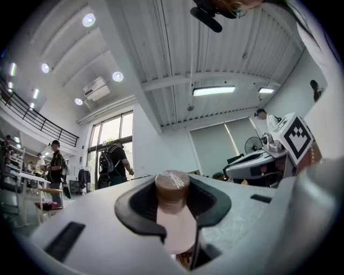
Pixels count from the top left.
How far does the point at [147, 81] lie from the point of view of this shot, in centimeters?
Depth: 154.0 cm.
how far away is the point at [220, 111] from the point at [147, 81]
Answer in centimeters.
They're about 315.0 cm apart.
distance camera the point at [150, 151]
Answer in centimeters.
I'd estimate 308.8 cm.
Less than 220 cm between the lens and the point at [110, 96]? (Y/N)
N
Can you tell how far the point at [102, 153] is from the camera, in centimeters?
133.2 cm, roughly.
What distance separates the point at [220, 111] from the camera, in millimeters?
Maybe 3198 mm.
